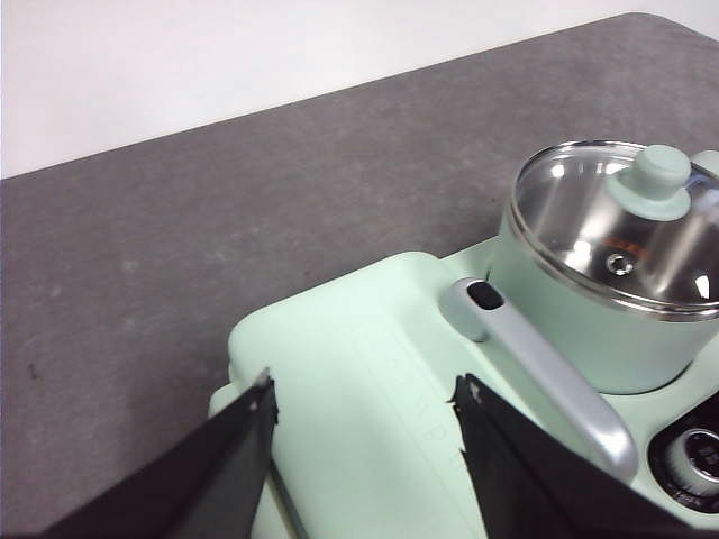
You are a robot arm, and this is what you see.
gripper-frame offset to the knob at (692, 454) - Right: 18cm, then down: 13cm, then forward: 13cm
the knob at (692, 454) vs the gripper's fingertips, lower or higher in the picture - Lower
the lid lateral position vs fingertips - Right: 16cm
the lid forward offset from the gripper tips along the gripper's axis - 21cm
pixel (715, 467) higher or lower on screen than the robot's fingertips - Lower
